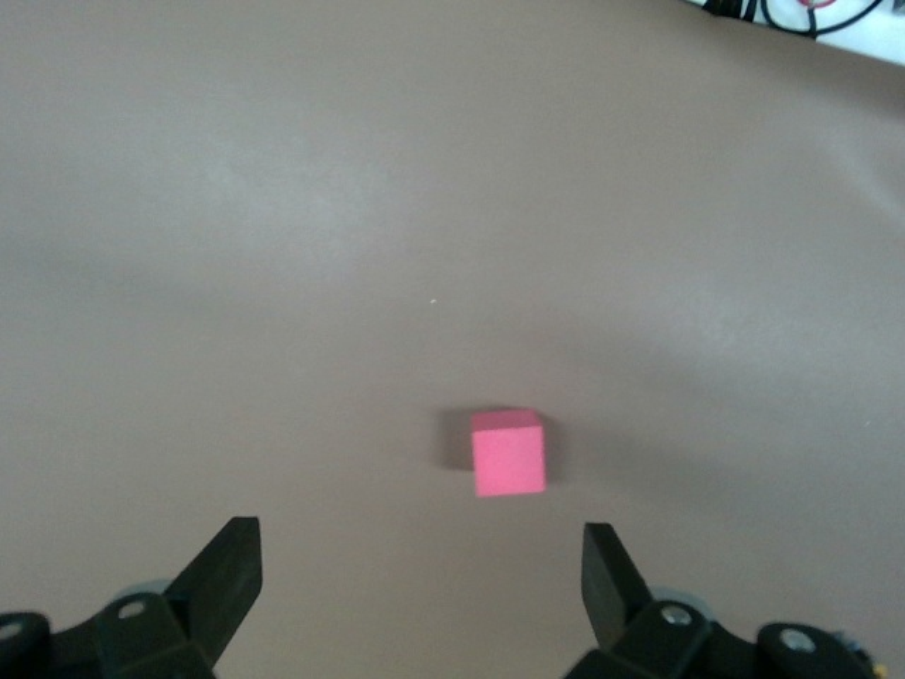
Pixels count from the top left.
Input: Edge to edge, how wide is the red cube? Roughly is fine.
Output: ~0.06 m.
